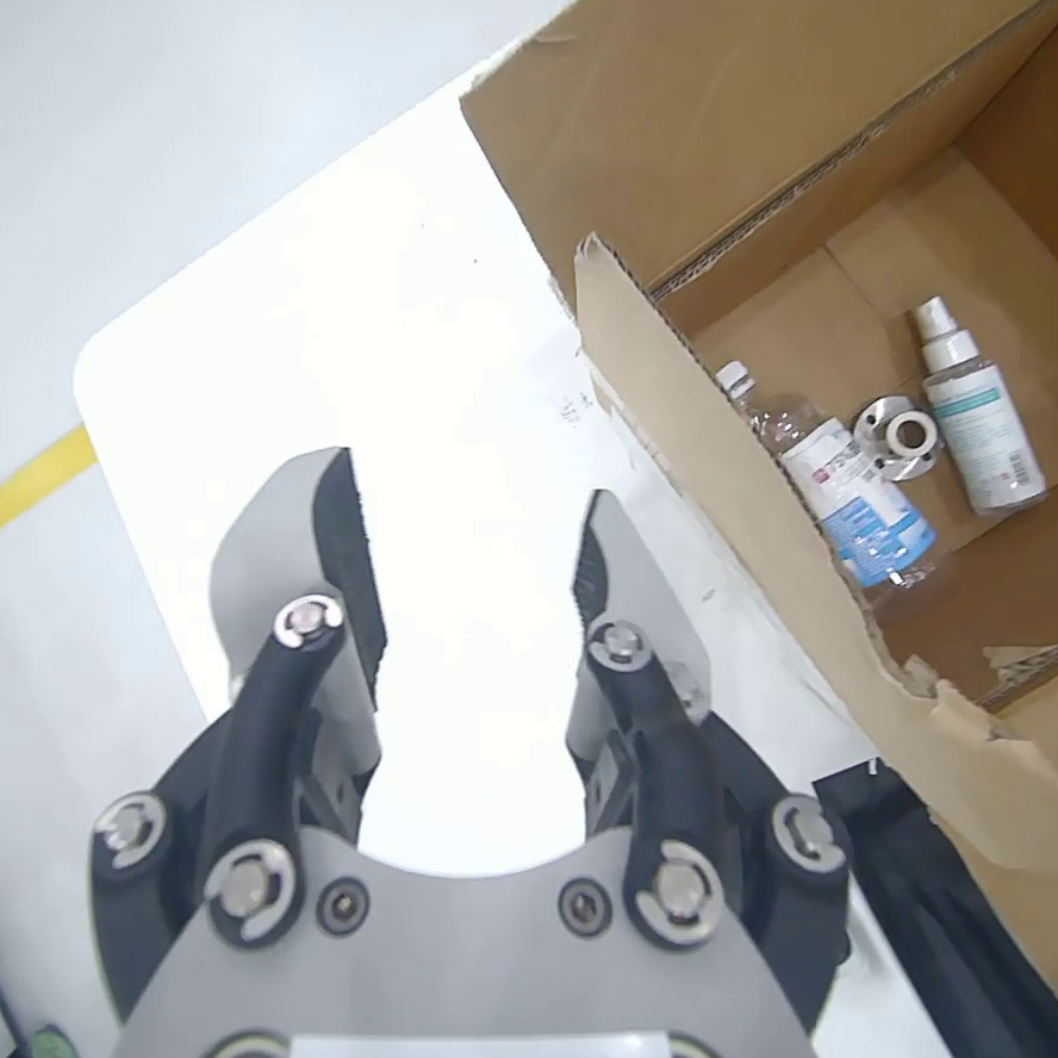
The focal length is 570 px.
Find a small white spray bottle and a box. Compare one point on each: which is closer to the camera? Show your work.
Small white spray bottle: pixel (965, 389), depth: about 32.8 cm
Box: pixel (844, 100), depth: about 22.3 cm
Compare the depths: 22.3 < 32.8
Closer to the camera: box
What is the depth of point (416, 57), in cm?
111.0
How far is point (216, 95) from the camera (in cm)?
121.5
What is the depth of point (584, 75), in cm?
17.8
